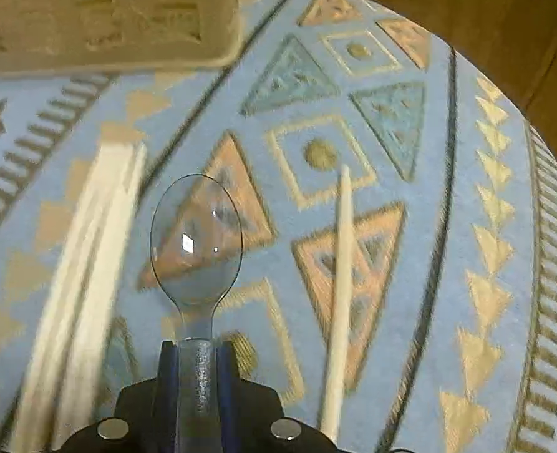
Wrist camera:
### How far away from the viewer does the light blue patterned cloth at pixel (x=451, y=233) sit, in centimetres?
Somewhere near 16.8 cm.

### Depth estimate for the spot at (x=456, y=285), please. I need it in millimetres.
About 155 mm from the camera.

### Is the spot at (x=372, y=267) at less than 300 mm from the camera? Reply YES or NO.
YES

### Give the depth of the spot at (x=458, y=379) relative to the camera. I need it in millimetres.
Close to 135 mm.

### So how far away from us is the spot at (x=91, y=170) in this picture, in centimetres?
I'd estimate 16.7 cm.

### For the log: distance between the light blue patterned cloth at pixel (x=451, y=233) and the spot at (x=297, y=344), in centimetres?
Close to 9.1 cm.

